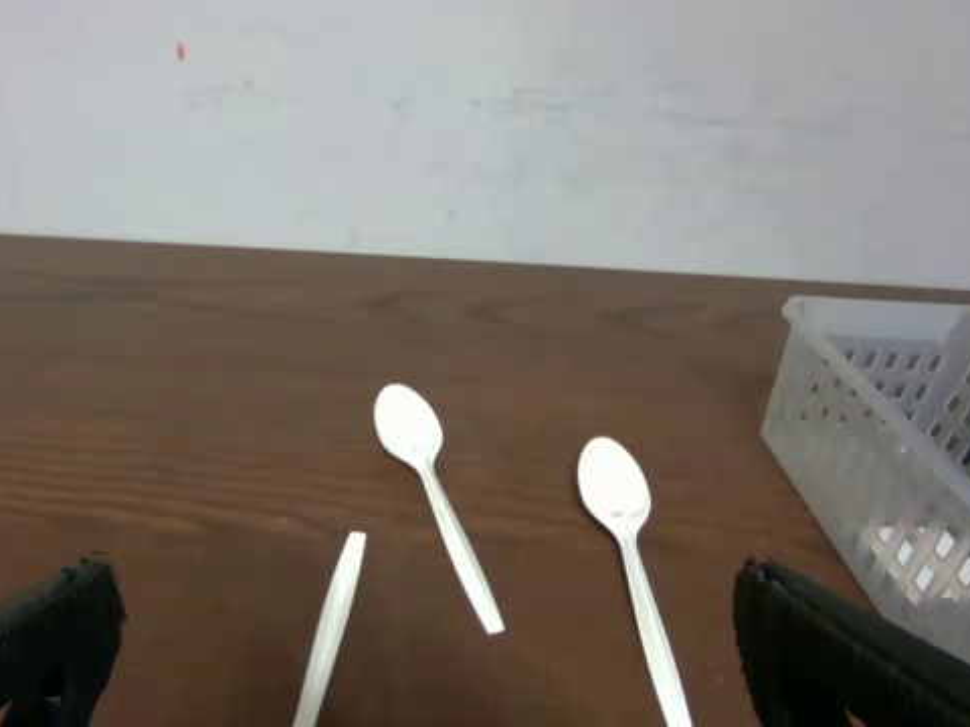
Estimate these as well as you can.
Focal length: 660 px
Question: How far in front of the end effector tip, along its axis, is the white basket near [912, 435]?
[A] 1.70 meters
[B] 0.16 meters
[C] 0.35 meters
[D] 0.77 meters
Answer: B

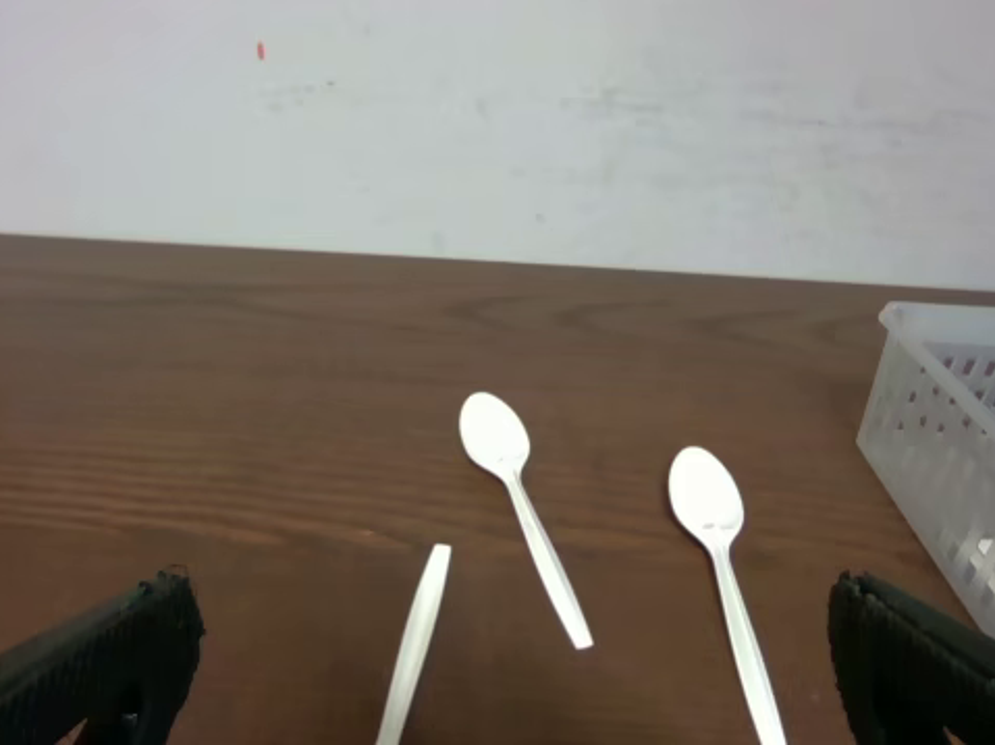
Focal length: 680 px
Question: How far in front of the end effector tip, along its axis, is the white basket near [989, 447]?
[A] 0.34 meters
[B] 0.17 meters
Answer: B

